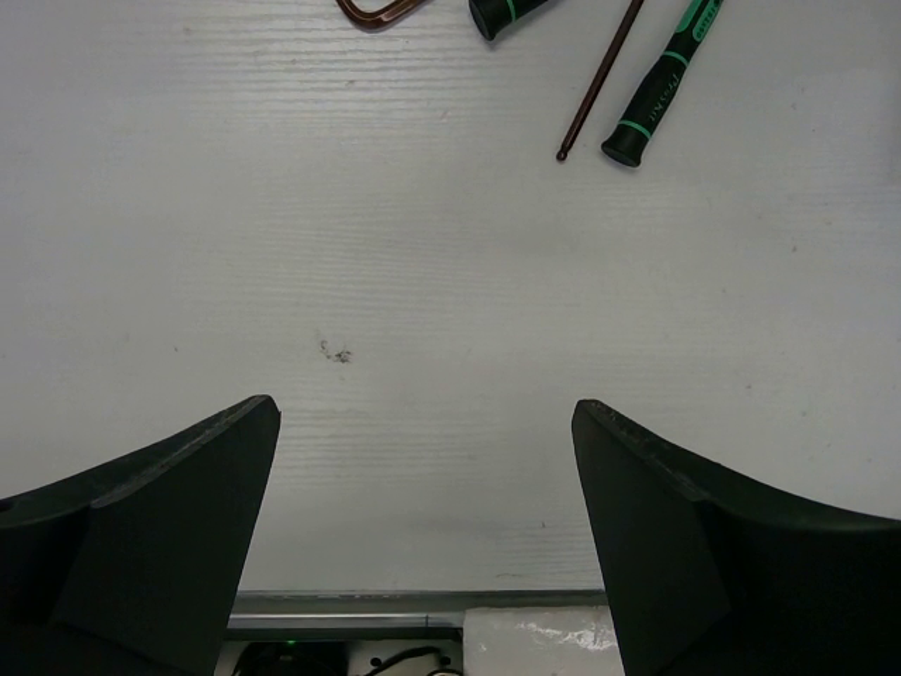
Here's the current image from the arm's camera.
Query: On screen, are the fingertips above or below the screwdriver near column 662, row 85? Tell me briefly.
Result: The fingertips appear below the screwdriver near column 662, row 85 in the image.
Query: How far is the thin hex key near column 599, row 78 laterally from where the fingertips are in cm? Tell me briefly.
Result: 7.5 cm to the right, roughly.
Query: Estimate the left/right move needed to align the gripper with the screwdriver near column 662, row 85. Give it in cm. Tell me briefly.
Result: About 10.0 cm to the right.
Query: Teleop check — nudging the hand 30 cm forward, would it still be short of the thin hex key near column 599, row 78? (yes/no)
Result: No.
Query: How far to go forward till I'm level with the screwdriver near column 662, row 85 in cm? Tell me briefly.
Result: Around 16.0 cm to go.
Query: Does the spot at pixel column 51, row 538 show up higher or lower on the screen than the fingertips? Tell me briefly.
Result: The spot at pixel column 51, row 538 is lower in the image.
